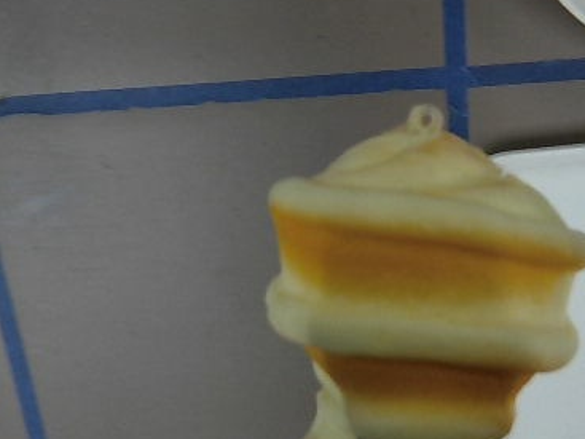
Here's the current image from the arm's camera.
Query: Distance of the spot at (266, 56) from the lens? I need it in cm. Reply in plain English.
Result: From the viewpoint of this photo, the spot at (266, 56) is 33.8 cm away.
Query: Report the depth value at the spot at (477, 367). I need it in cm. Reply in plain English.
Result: The spot at (477, 367) lies at roughly 13.3 cm from the camera.
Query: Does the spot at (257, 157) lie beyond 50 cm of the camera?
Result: no
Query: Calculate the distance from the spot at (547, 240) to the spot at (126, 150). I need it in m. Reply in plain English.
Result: The vector from the spot at (547, 240) to the spot at (126, 150) has a length of 0.267 m.
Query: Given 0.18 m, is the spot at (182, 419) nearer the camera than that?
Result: no
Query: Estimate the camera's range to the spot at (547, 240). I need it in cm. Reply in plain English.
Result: The z-distance from the camera to the spot at (547, 240) is 13.0 cm.
